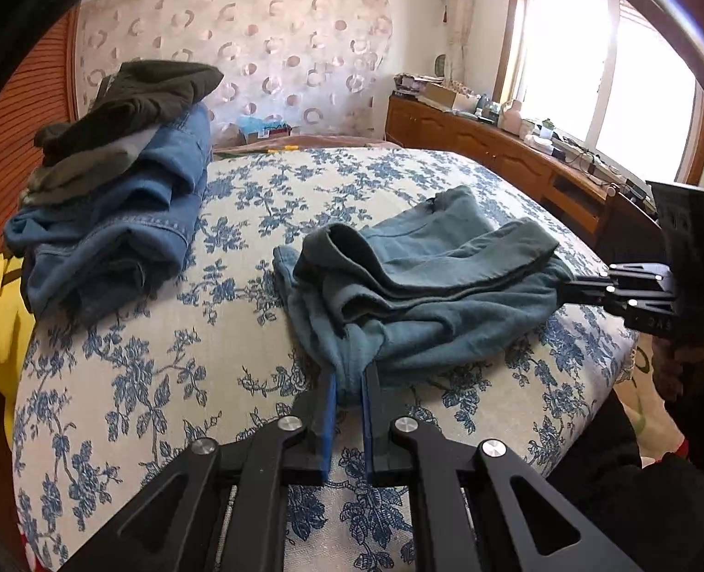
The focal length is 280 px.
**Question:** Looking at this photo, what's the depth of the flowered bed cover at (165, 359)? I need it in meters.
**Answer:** I'd estimate 0.139 m.

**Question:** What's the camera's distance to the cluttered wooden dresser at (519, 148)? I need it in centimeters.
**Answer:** Somewhere near 118.9 cm.

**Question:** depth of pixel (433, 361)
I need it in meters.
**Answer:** That's 0.132 m.

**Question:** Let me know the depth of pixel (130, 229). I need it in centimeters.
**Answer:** Around 13.7 cm.

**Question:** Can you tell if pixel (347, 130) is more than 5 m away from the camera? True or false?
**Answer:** false

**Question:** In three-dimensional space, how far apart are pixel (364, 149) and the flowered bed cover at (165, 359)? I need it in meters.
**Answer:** Straight line: 0.435 m.

